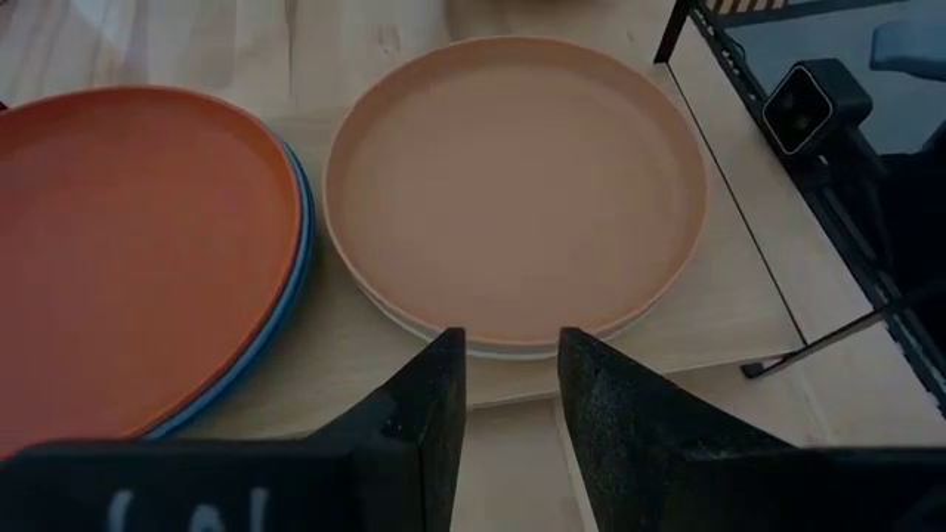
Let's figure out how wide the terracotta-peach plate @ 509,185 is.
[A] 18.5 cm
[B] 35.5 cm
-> [A]
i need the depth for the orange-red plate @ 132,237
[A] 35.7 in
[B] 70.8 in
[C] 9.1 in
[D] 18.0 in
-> [C]
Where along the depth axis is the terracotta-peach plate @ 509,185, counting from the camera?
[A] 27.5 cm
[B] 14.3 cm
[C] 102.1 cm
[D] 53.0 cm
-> [A]
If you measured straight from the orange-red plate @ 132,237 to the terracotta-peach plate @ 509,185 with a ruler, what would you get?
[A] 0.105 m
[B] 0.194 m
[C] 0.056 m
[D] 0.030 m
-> [B]
